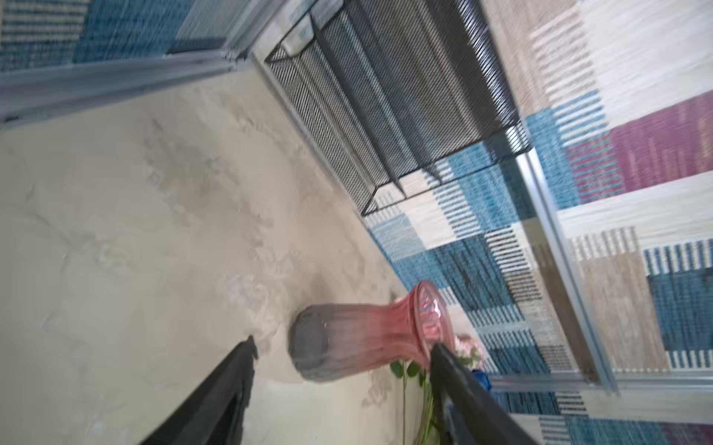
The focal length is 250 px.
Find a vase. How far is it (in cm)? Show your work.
Location: (345, 339)
Opposite edges: (290, 354), (450, 320)
Span in pixels = √((450 - 290)² + (354 - 320)²) = 164 px
Actual span ≈ 23.0 cm
Distance from the camera = focal length · actual span / span in pixels = 250 · 23.0 / 164 = 35.1 cm
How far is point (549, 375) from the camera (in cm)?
78.7
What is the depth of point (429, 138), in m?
0.518
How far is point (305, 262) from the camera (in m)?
0.458
